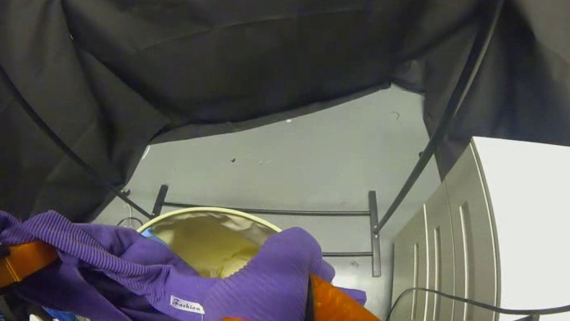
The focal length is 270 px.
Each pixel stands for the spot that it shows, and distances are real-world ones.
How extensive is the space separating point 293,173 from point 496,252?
0.78 metres

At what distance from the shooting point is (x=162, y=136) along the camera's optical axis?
1100 millimetres

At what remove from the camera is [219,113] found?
1075 millimetres

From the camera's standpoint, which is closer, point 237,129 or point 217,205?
point 217,205

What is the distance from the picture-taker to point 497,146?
0.30 metres

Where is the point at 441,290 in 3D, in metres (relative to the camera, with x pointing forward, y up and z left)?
(0.335, -0.251, -0.259)

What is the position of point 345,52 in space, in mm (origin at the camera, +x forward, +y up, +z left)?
(937, 482, -233)

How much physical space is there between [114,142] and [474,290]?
4.047 ft

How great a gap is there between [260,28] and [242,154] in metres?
0.55

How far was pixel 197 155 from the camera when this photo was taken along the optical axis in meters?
1.05

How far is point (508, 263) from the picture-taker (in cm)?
19.7

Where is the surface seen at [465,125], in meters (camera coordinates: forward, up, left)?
(0.854, 0.156, -0.711)

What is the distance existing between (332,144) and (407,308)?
0.71 metres

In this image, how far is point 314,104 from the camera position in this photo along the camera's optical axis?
1.11 metres

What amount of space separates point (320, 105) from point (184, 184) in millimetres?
678

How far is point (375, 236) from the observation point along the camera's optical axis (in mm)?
777

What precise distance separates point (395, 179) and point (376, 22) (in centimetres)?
69.0

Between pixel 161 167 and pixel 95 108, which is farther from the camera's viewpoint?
pixel 161 167

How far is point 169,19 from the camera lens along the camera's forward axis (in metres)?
0.73

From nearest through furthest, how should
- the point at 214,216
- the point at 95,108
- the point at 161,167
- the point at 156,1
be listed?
1. the point at 214,216
2. the point at 156,1
3. the point at 95,108
4. the point at 161,167

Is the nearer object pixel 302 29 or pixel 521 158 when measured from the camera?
pixel 521 158

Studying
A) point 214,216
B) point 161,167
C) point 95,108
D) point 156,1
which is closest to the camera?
point 214,216

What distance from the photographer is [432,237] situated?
1.444 feet
